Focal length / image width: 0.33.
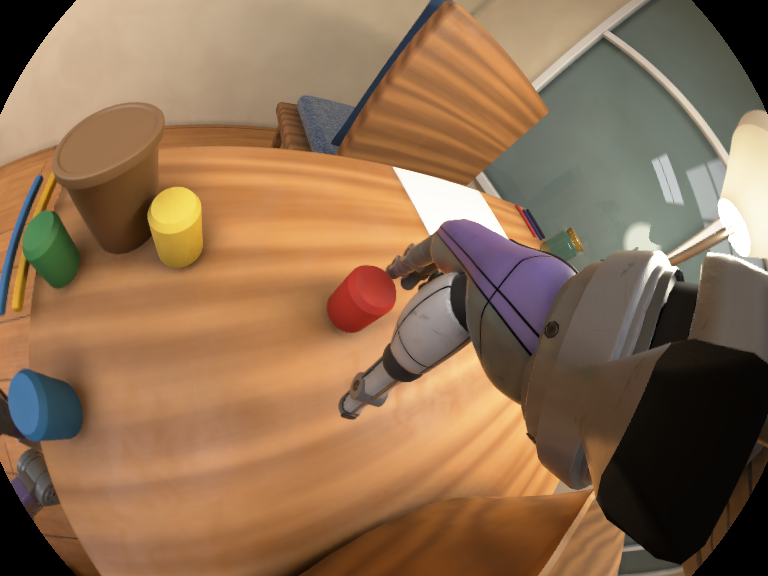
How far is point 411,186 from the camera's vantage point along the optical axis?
408mm

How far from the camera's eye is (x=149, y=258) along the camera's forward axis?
0.494ft

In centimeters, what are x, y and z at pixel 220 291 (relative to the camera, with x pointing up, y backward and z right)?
(-0.3, -18.1, -13.5)

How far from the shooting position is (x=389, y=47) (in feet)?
3.476

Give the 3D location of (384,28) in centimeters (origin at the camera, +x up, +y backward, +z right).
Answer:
(150.1, -91.8, 0.3)

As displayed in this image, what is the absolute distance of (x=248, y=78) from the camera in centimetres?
94.0

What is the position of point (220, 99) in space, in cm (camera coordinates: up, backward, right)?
(109.7, -96.9, -95.2)

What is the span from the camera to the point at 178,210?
130 mm

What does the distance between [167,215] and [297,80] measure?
157.9cm

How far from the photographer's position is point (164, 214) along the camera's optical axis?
0.122 metres

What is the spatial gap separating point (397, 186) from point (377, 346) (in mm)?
268

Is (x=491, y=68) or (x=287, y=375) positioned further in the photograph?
(x=491, y=68)

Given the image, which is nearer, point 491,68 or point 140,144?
point 140,144

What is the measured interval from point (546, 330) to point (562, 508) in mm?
158

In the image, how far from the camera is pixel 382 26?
902mm

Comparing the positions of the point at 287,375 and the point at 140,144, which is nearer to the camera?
the point at 140,144

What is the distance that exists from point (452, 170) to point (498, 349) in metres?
0.729

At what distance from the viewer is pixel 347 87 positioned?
127.6 cm

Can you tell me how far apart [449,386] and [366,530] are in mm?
177

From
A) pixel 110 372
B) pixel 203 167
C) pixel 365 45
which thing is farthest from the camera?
pixel 365 45

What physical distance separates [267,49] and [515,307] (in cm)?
162.8

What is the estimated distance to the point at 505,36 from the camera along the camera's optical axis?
80.1 centimetres

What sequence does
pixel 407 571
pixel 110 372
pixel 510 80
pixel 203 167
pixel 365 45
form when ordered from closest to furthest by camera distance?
pixel 407 571
pixel 110 372
pixel 203 167
pixel 510 80
pixel 365 45
